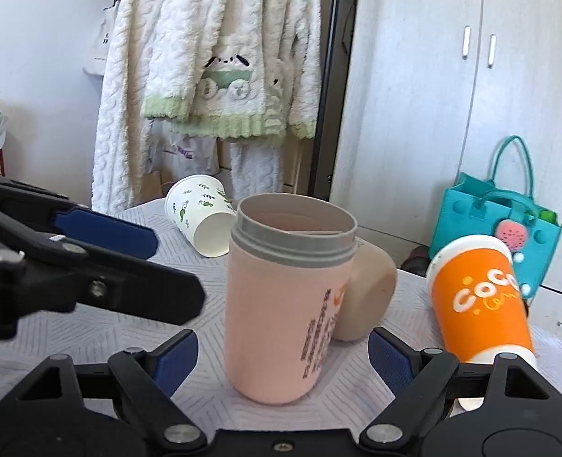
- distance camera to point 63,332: 8.3 in
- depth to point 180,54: 24.0 in
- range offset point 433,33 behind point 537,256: 5.5 in
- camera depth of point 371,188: 38.2 in
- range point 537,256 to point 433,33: 24.7 in
